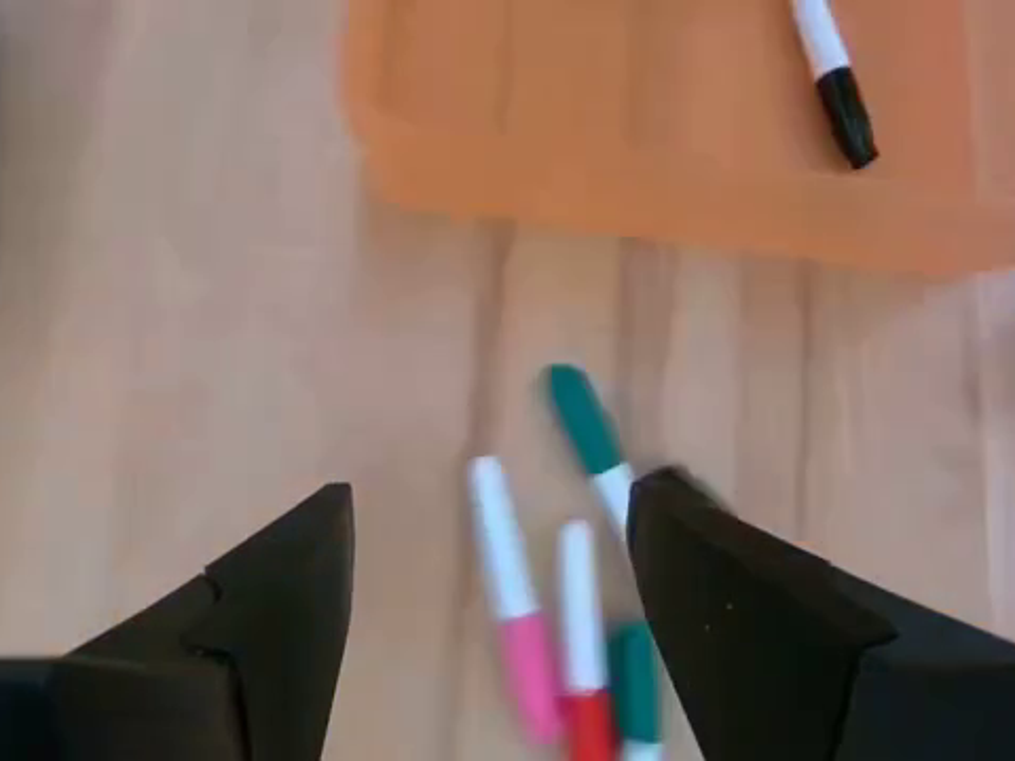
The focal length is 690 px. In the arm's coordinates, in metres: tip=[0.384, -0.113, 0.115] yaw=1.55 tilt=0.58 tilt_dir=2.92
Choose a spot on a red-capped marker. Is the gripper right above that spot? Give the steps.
Red-capped marker: pixel (582, 622)
Spot straight below the gripper: (408, 524)
Gap right in the picture: about 0.054 m
Gap up in the picture: about -0.031 m
Picture right, in the arm's axes = (cos(yaw), sin(yaw)) = (cos(1.55), sin(1.55)) = (0.021, 1.000)
Picture up, in the arm's axes = (-sin(yaw), cos(yaw)) = (-1.000, 0.021)
Move = gap right * picture right + gap up * picture up = 0.054 * (0.021, 1.000) + (-0.031) * (-1.000, 0.021) = (0.032, 0.053) m
New position = tip + move = (0.384, -0.113) + (0.032, 0.053) = (0.416, -0.060) m
Distance to move = sqrt(0.032^2 + 0.053^2) = 0.062 m
Lined up (within 0.02 m)? 0.062 >= 0.02, so no
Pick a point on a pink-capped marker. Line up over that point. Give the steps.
Pink-capped marker: pixel (527, 647)
Spot straight below the gripper: (408, 524)
Gap right in the picture: about 0.036 m
Gap up in the picture: about -0.037 m
Picture right, in the arm's axes = (cos(yaw), sin(yaw)) = (cos(1.55), sin(1.55)) = (0.021, 1.000)
Picture up, in the arm's axes = (-sin(yaw), cos(yaw)) = (-1.000, 0.021)
Move = gap right * picture right + gap up * picture up = 0.036 * (0.021, 1.000) + (-0.037) * (-1.000, 0.021) = (0.038, 0.035) m
New position = tip + move = (0.384, -0.113) + (0.038, 0.035) = (0.422, -0.078) m
Distance to move = sqrt(0.038^2 + 0.035^2) = 0.052 m
Lined up before moving (within 0.02 m)? 0.052 >= 0.02, so no
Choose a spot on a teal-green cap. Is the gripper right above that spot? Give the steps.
Teal-green cap: pixel (582, 419)
Spot straight below the gripper: (408, 524)
Gap right in the picture: about 0.055 m
Gap up in the picture: about 0.033 m
Picture right, in the arm's axes = (cos(yaw), sin(yaw)) = (cos(1.55), sin(1.55)) = (0.021, 1.000)
Picture up, in the arm's axes = (-sin(yaw), cos(yaw)) = (-1.000, 0.021)
Move = gap right * picture right + gap up * picture up = 0.055 * (0.021, 1.000) + 0.033 * (-1.000, 0.021) = (-0.032, 0.056) m
New position = tip + move = (0.384, -0.113) + (-0.032, 0.056) = (0.352, -0.057) m
Distance to move = sqrt((-0.032)^2 + 0.056^2) = 0.064 m
Lined up (within 0.02 m)? 0.064 >= 0.02, so no
